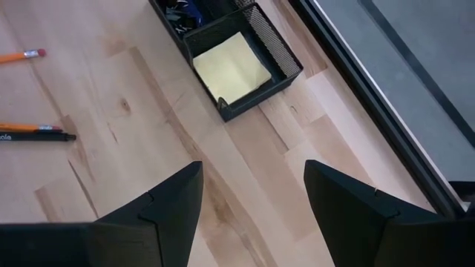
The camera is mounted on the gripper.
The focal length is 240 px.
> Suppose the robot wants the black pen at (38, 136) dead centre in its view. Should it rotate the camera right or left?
left
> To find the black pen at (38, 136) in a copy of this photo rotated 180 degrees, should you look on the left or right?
right
